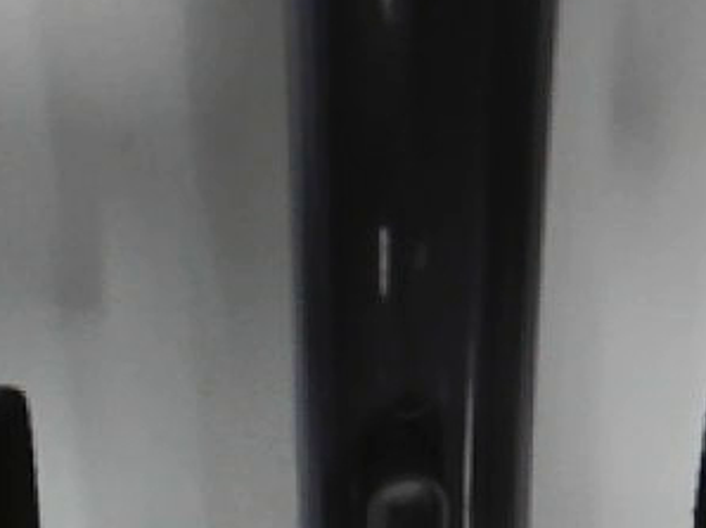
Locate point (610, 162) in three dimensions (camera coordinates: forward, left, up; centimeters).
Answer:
(14.7, -3.2, 1.3)

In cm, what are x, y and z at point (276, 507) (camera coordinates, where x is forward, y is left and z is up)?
(15.9, 1.0, -3.2)

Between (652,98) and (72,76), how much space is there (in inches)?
2.78

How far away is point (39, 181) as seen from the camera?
0.134 meters

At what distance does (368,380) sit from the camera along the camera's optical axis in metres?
0.149

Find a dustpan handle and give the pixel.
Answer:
(415, 117)

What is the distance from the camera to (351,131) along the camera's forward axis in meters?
0.136

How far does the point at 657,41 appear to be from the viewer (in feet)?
0.466

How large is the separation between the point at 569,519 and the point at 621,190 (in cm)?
5.0

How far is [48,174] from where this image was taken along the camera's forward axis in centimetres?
13.4

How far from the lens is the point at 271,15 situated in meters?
0.129

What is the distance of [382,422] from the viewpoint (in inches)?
5.98

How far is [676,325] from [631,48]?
0.128ft

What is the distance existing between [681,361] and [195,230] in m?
0.069

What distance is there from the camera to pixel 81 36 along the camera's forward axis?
127 mm
